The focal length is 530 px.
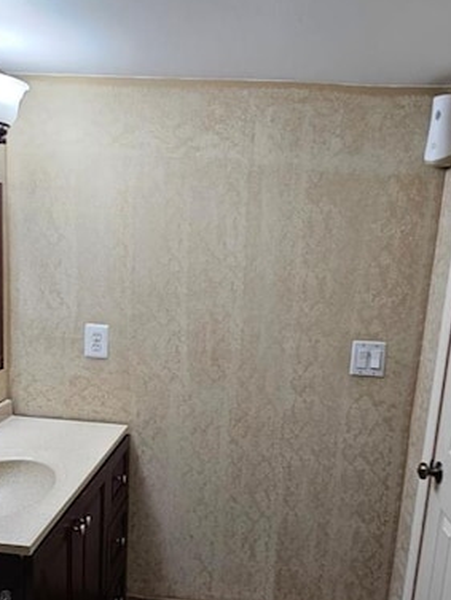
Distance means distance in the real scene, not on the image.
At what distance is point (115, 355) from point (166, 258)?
45 centimetres

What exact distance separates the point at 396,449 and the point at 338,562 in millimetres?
559

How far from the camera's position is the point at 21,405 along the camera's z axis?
7.25ft

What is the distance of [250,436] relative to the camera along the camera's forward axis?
217 cm

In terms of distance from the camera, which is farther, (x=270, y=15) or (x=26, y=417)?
(x=26, y=417)

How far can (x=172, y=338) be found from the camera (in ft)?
7.12

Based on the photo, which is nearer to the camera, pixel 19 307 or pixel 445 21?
pixel 445 21

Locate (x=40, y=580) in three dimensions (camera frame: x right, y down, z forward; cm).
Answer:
(-48, 73, 125)

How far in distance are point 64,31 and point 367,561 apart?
227cm

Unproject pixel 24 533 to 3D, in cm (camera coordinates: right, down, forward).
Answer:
(-51, 60, 124)

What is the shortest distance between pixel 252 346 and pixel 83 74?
122 centimetres

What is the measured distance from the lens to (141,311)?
7.13 feet

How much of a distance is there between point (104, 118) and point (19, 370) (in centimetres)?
107

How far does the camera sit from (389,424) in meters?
2.13

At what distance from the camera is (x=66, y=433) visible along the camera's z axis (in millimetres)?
2014

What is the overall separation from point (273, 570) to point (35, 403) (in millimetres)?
1266

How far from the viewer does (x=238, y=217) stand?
2.14m

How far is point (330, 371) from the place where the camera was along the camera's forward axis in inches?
84.3

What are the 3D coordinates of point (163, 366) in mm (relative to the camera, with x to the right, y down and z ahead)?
(-263, 300, 2176)

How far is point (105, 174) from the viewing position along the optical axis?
7.08 feet

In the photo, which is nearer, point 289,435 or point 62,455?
point 62,455
